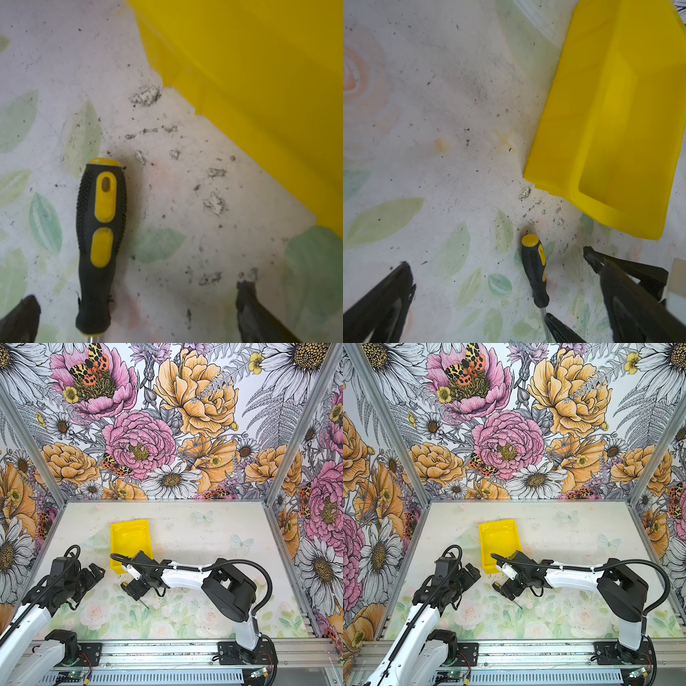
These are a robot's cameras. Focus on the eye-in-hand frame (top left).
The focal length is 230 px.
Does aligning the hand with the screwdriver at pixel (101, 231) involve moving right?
no

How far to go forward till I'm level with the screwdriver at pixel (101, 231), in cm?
2.6

